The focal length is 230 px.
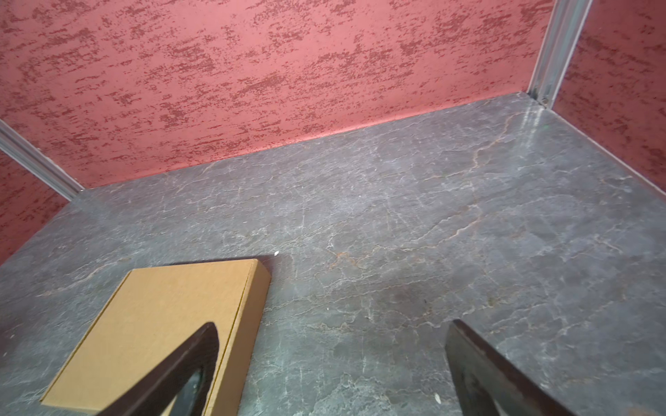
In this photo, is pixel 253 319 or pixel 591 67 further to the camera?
pixel 591 67

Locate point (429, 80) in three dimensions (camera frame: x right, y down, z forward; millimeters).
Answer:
(201, -227, 467)

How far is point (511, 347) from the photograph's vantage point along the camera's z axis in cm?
20.2

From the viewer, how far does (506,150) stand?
355mm

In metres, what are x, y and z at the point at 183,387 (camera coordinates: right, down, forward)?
(-0.047, 0.056, 0.075)

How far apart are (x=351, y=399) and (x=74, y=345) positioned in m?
0.391

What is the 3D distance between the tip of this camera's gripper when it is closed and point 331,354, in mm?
168

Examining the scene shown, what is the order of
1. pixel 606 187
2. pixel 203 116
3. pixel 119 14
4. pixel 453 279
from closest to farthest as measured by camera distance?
1. pixel 453 279
2. pixel 606 187
3. pixel 119 14
4. pixel 203 116

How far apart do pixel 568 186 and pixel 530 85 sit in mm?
282

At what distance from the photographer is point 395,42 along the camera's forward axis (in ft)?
1.394

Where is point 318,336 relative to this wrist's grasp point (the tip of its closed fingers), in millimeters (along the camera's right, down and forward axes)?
(-10, 83, 154)

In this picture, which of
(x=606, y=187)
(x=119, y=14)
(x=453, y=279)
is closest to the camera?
(x=453, y=279)

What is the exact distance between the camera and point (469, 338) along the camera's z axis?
0.262ft

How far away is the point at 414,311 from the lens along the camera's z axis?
0.241 m

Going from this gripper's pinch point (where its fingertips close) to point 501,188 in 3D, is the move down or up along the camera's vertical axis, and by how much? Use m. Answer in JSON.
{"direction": "up", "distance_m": 0.067}

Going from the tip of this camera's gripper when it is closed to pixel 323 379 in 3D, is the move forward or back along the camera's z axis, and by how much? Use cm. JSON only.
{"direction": "forward", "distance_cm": 12.7}

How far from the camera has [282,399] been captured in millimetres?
219

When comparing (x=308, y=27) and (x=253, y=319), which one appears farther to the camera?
(x=308, y=27)

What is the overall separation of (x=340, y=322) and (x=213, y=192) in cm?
37.0

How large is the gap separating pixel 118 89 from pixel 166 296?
47.0 cm

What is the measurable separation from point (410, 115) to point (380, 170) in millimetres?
184

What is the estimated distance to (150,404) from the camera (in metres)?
0.061

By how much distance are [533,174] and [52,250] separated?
0.888 metres

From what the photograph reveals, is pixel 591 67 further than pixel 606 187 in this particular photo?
Yes

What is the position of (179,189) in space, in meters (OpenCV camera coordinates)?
(-0.337, -0.026, 0.530)

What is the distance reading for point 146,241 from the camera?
0.434 meters

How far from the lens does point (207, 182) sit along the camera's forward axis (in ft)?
1.700
